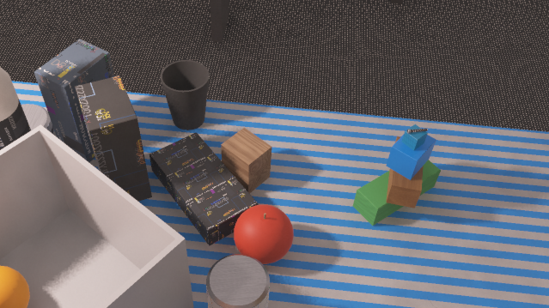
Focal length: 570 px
Q1. Looking at this photo, what's the depth of the cube at (414,138) in centimetres?
A1. 77.6

Q2. In this image, which is closer: the block at (247,159) or the can at (238,299)?
A2. can

Q3. In this picture, how far from the camera is the cup at (188,101) in centimetres?
A3. 90.6

